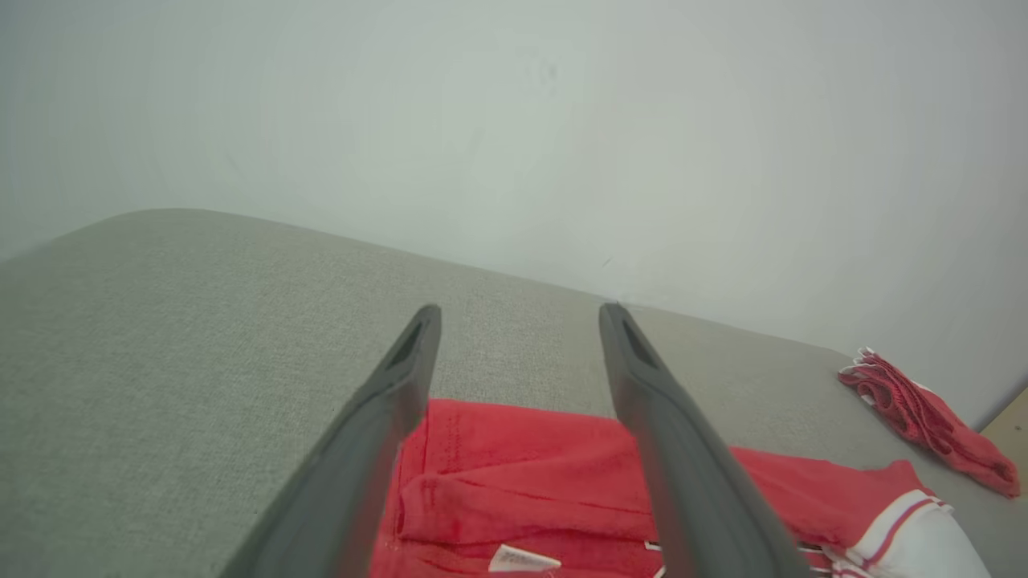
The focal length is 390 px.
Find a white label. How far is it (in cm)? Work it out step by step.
Location: (511, 560)
Edges: (492, 558), (552, 558)
Span in pixels = 552 - 492 = 60 px
Real span: about 2.8 cm
Depth = focal length * real span / span in pixels = 390 * 2.8 / 60 = 18.2 cm
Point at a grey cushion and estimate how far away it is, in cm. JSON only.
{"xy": [201, 323], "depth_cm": 25.8}
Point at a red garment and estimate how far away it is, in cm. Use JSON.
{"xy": [915, 410], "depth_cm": 40.2}
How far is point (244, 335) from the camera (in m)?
0.259
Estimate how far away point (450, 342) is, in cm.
31.4
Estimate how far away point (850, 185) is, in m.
0.634
